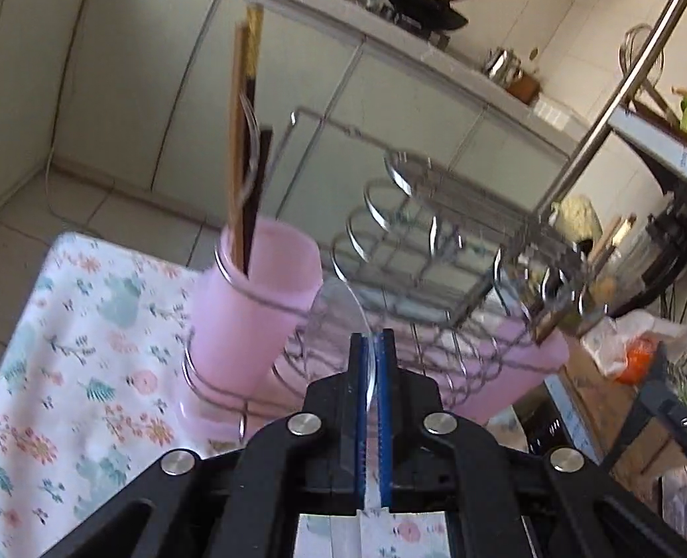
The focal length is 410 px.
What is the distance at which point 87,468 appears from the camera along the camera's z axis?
0.214 meters

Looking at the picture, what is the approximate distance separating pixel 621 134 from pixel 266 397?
0.700 metres

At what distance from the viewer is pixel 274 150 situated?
3.445 feet

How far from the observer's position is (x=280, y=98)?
96.1 cm

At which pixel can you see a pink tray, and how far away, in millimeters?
[509, 366], 284 millimeters

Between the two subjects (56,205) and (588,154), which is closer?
(588,154)

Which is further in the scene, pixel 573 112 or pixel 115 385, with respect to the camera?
pixel 573 112

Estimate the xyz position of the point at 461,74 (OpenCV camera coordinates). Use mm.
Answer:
(304, -530, 936)

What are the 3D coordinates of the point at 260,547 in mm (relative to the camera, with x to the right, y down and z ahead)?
(-13, 42, 52)

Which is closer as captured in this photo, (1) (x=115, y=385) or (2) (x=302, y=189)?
(1) (x=115, y=385)

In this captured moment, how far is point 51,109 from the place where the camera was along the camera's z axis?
84.9cm

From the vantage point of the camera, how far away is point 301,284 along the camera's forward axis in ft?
0.737

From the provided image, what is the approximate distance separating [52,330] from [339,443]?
11.51 inches

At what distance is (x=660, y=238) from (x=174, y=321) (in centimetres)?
85.6

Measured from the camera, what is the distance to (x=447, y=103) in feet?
3.268

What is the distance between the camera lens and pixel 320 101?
3.205 ft

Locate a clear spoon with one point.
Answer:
(333, 311)

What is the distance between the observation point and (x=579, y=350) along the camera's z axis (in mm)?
613

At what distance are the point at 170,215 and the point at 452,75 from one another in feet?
3.002
